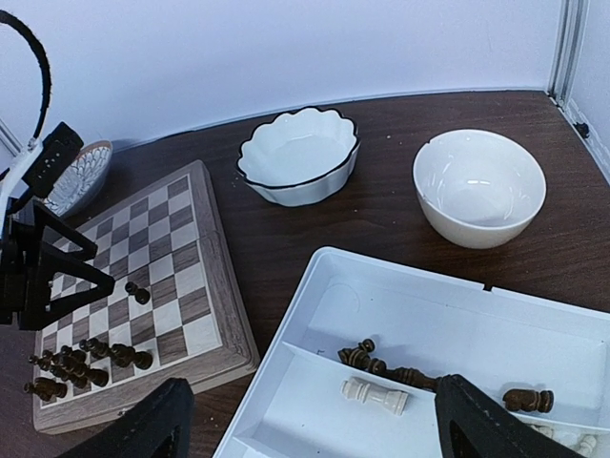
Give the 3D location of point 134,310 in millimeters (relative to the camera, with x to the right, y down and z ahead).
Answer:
(-175, 84, 285)

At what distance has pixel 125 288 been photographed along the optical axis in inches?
11.53

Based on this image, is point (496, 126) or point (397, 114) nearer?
point (496, 126)

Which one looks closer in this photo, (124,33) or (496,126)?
(496,126)

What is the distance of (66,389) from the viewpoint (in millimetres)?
242

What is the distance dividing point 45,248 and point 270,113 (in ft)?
1.365

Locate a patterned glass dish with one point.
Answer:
(71, 176)

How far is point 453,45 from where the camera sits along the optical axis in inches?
15.52

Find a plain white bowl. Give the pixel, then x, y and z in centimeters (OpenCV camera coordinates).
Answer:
(478, 186), at (16.5, -3.9, 28.4)

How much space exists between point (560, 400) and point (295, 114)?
1.332 ft

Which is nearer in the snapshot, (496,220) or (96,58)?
(496,220)

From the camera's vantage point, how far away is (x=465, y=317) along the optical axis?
0.231 meters

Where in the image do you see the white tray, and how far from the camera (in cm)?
[315, 277], 25.5 cm

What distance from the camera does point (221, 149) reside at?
45.7cm

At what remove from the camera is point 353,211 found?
0.330 metres

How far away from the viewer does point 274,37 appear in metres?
0.415

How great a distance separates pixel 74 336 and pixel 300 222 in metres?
0.288

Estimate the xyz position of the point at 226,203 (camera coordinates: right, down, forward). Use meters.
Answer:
(-0.100, -0.028, 0.381)

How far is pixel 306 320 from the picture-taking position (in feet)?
0.834

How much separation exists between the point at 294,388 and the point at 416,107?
0.381m
